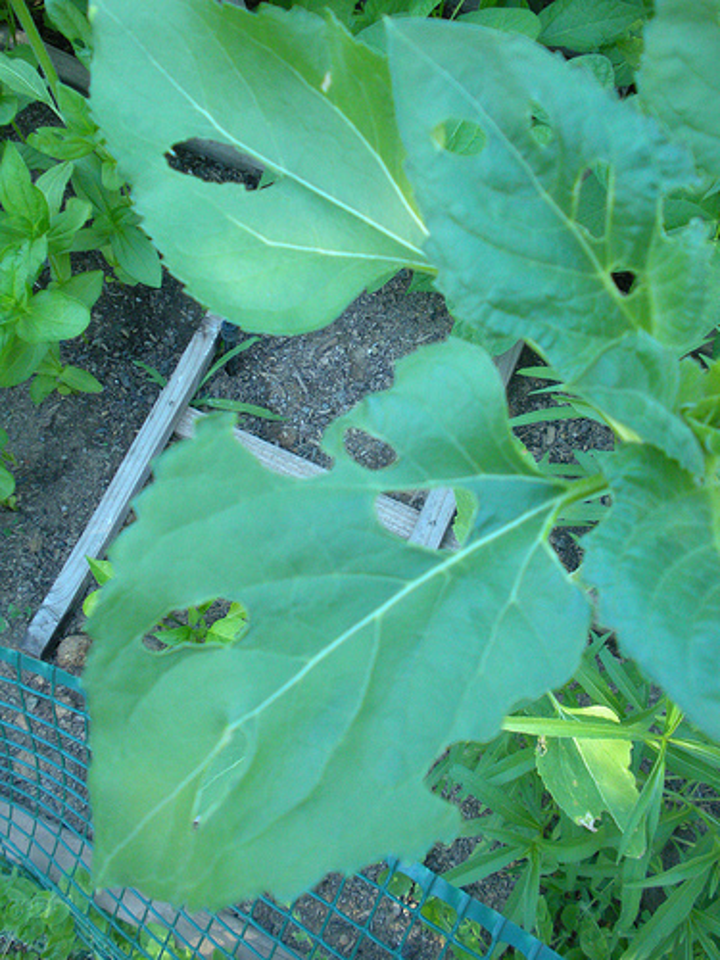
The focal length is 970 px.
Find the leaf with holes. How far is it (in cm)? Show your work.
Pixel: (319, 646)
Endpoints: (108, 884), (507, 423)
Apparent size = √((507 − 108)² + (884 − 423)²) = 610 px
Physical size ≈ 27.1 cm
Depth = focal length × physical size ÷ apparent size = 970 × 27.1 ÷ 610 = 43.1 cm
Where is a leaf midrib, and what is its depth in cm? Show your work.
Pixel: (321, 657)
Endpoints: (98, 876), (536, 480)
Apparent size = √((536 − 98)² + (876 − 480)²) = 590 px
Physical size ≈ 26.9 cm
Depth = focal length × physical size ÷ apparent size = 970 × 26.9 ÷ 590 = 44.2 cm
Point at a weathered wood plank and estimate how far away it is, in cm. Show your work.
Pixel: (121, 488)
Endpoints: (33, 653), (217, 319)
Apparent size = √((217 − 33)² + (653 − 319)²) = 381 px
Physical size ≈ 40.4 cm
Depth = focal length × physical size ÷ apparent size = 970 × 40.4 ÷ 381 = 102.9 cm
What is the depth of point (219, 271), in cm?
51.2
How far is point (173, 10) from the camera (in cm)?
48.8
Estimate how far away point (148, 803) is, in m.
0.43
